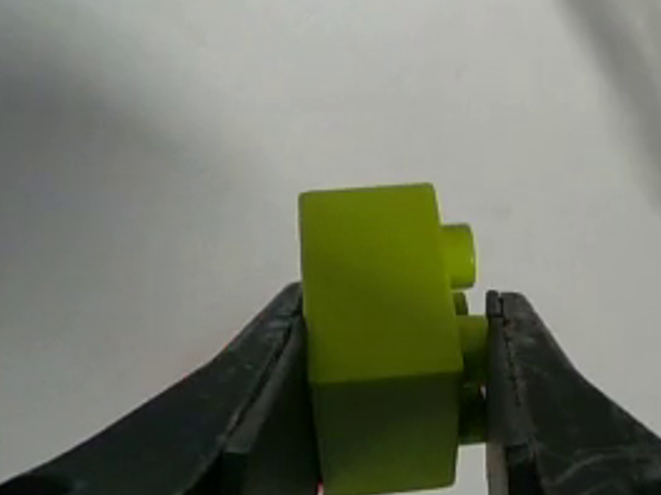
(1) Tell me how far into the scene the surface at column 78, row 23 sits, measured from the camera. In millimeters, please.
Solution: 254
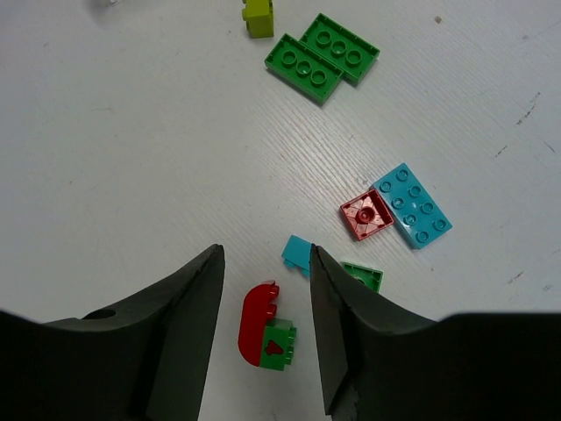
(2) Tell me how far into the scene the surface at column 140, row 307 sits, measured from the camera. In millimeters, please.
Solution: 82
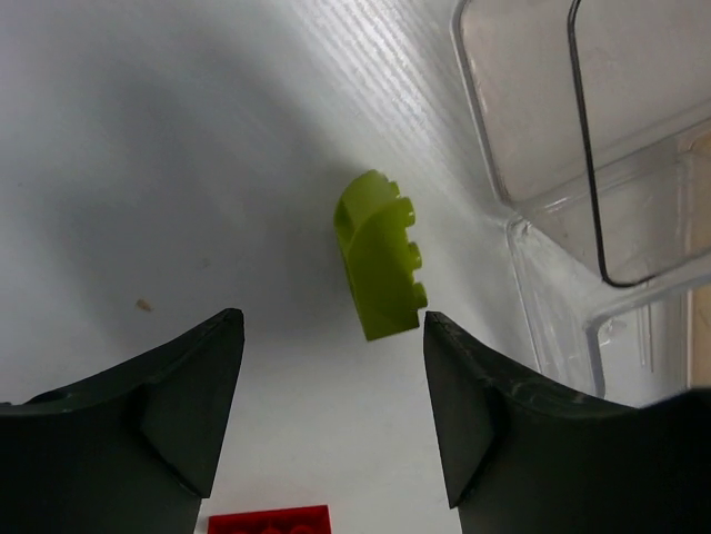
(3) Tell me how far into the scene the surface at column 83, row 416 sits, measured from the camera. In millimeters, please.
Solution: 62
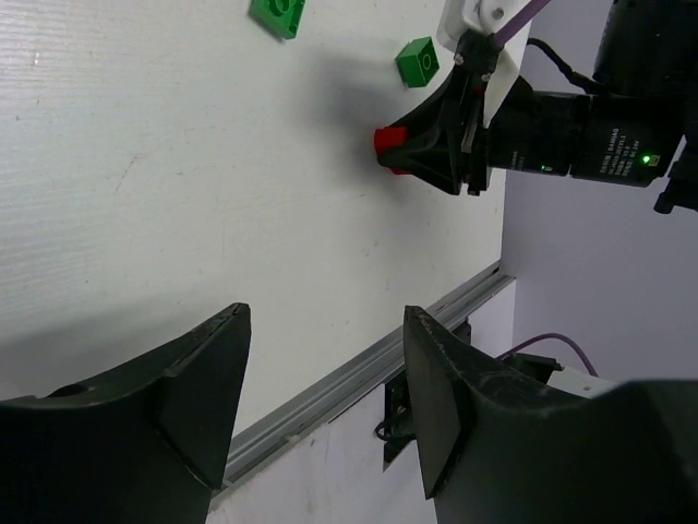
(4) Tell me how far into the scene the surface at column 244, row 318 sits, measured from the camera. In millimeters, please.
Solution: 142
